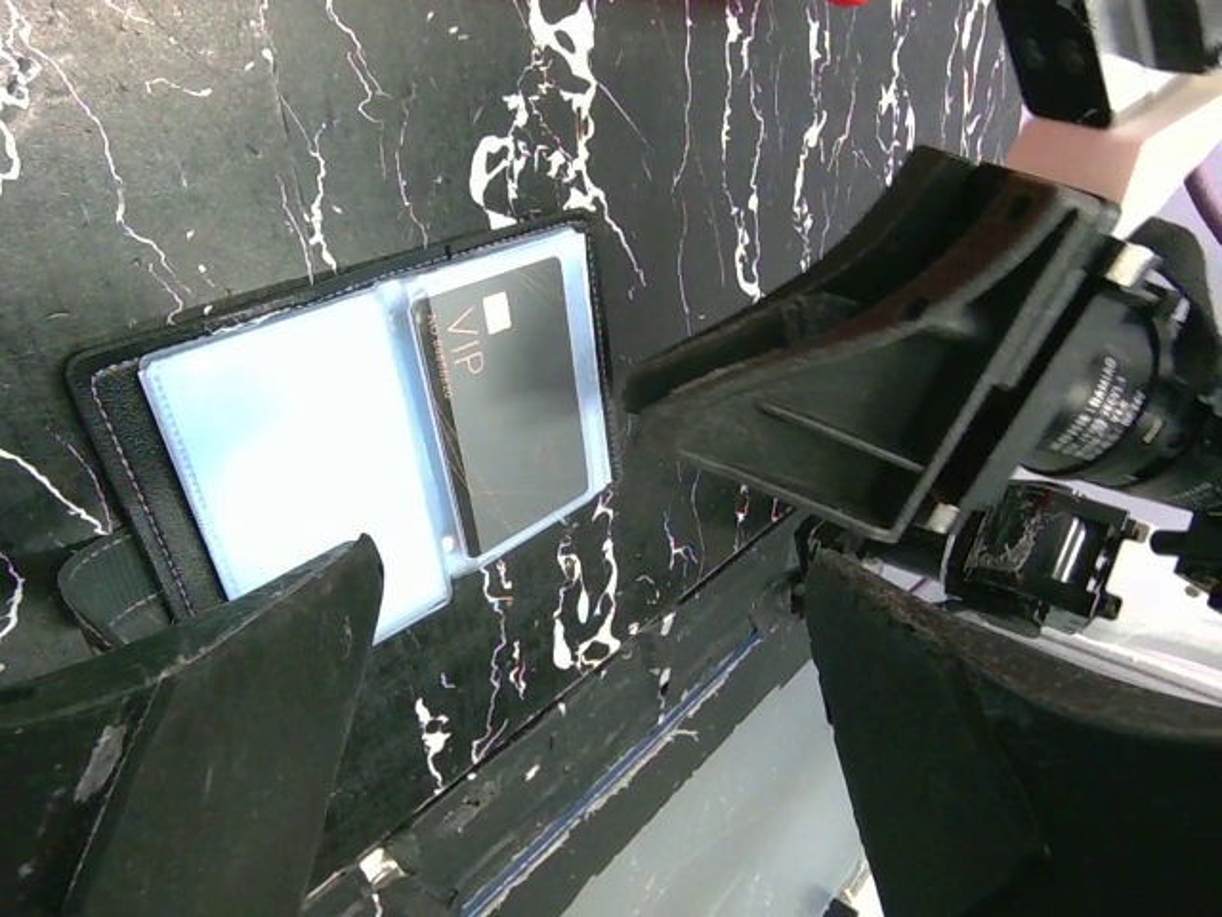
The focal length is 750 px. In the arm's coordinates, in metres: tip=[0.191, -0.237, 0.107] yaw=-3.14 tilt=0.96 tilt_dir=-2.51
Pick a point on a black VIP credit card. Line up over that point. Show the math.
Black VIP credit card: at (493, 335)
Spot straight below the gripper: (356, 460)
Offset right in the image ≈ 0.046 m
Offset up in the image ≈ 0.027 m
Image right, in the arm's axes = (cos(yaw), sin(yaw)) = (cos(-3.14), sin(-3.14)) = (-1.000, -0.002)
Image up, in the arm's axes = (-sin(yaw), cos(yaw)) = (0.002, -1.000)
Move = offset right · image right + offset up · image up = 0.046 · (-1.000, -0.002) + 0.027 · (0.002, -1.000) = (-0.046, -0.027) m
Target = tip + move = (0.191, -0.237) + (-0.046, -0.027) = (0.145, -0.264) m
Distance to move = √((-0.046)² + (-0.027)²) = 0.053 m
Lined up to begin with (within 0.02 m)? 0.053 ≥ 0.02, so no
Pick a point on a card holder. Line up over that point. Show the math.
Card holder: at (413, 400)
Spot straight below the gripper: (356, 460)
Offset right in the image ≈ 0.018 m
Offset up in the image ≈ 0.013 m
Image right, in the arm's axes = (cos(yaw), sin(yaw)) = (cos(-3.14), sin(-3.14)) = (-1.000, -0.002)
Image up, in the arm's axes = (-sin(yaw), cos(yaw)) = (0.002, -1.000)
Move = offset right · image right + offset up · image up = 0.018 · (-1.000, -0.002) + 0.013 · (0.002, -1.000) = (-0.018, -0.013) m
Target = tip + move = (0.191, -0.237) + (-0.018, -0.013) = (0.173, -0.250) m
Distance to move = √((-0.018)² + (-0.013)²) = 0.022 m
Lined up to begin with (within 0.02 m)? 0.022 ≥ 0.02, so no
